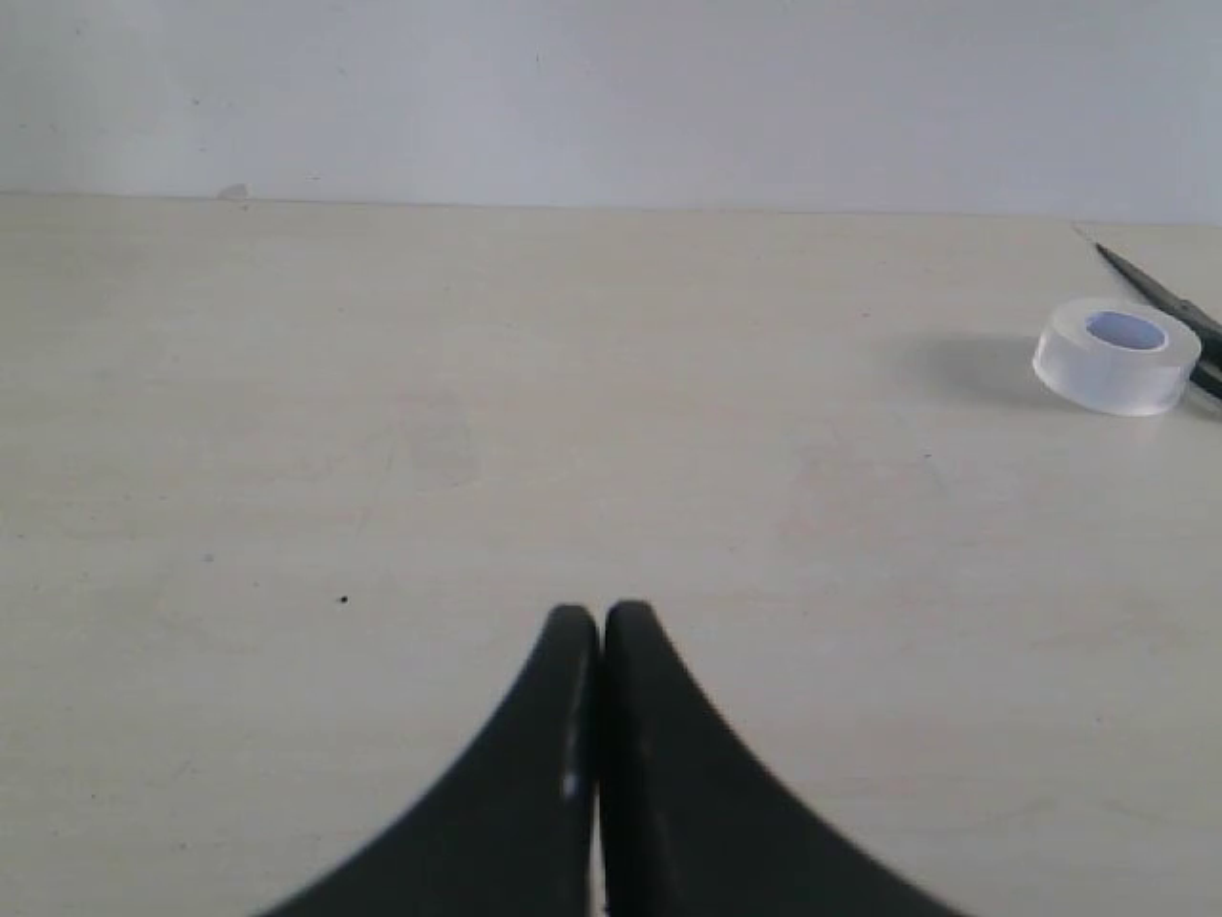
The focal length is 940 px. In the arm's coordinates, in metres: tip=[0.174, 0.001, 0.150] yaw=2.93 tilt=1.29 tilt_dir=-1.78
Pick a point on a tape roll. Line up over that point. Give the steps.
Tape roll: pixel (1110, 354)
Spot straight below the gripper: below the picture
Error right in the picture ≈ 0.255 m
Error up in the picture ≈ 0.323 m
Picture right, in the arm's axes = (cos(yaw), sin(yaw)) = (cos(2.93), sin(2.93)) = (-0.978, 0.210)
Picture up, in the arm's axes = (-sin(yaw), cos(yaw)) = (-0.210, -0.978)
Move = error right × picture right + error up × picture up = 0.255 × (-0.978, 0.210) + 0.323 × (-0.210, -0.978) = (-0.317, -0.262) m
Goal = tip + move = (0.174, 0.001) + (-0.317, -0.262) = (-0.143, -0.261) m
Length of the move = √((-0.317)² + (-0.262)²) = 0.411 m
Lined up already (within 0.02 m)? 0.411 ≥ 0.02, so no
